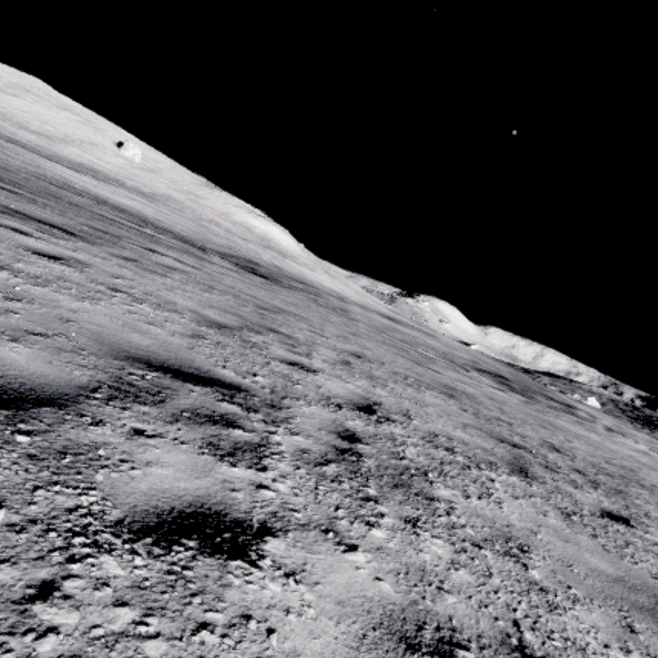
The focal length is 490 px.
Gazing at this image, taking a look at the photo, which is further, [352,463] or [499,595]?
[352,463]

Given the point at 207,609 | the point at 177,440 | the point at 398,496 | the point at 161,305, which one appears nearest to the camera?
the point at 207,609

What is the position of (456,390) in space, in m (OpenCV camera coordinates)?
(2.95, 1.42, 11.96)

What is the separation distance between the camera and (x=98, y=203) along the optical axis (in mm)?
19149

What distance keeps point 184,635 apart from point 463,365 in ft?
80.7

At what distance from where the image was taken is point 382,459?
4.08 m

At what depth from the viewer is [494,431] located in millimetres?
8372

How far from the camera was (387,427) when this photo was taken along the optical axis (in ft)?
17.1

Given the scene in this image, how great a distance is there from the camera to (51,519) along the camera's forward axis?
1652mm

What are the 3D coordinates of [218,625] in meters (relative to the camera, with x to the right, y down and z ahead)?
(-0.36, 0.94, 1.59)

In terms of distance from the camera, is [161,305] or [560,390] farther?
[560,390]

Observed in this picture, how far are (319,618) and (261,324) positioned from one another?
6.33 metres

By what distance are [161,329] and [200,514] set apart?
117 inches

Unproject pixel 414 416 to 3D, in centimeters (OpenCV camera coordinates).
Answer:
(107, 111, 647)

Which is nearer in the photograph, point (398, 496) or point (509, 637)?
point (509, 637)

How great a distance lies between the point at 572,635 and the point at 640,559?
107 inches

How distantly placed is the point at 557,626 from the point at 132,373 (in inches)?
113

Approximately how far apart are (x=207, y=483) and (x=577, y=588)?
2581 millimetres

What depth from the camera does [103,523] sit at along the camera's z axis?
1.76m

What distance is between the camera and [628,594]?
3.77 m

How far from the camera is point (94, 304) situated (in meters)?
4.46

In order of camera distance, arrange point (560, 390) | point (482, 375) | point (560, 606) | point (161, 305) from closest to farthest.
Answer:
point (560, 606), point (161, 305), point (482, 375), point (560, 390)

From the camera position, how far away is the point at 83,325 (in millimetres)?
3731
